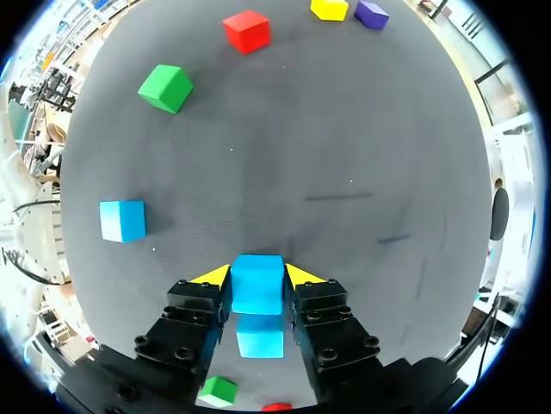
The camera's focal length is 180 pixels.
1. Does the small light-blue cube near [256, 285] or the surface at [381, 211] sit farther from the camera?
The surface at [381, 211]
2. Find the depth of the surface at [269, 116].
12 centimeters
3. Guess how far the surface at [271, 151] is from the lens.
12 centimeters
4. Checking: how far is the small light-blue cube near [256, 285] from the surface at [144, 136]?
15 centimeters
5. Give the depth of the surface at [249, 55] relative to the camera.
12 centimeters
